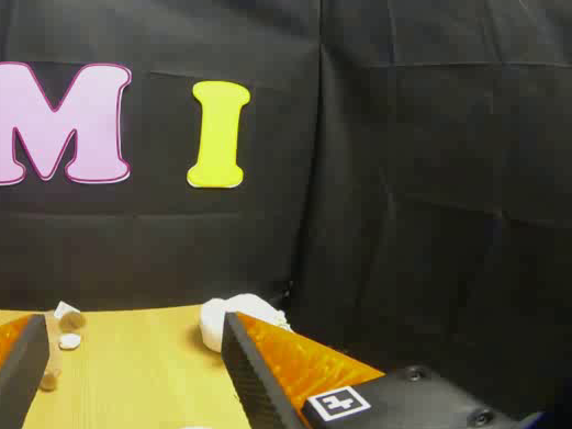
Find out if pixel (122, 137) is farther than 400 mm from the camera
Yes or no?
yes

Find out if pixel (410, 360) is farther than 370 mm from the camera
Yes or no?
yes

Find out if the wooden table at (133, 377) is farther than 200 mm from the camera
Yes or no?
yes

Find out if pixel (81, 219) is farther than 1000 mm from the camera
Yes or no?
no

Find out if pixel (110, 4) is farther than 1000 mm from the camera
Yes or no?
no

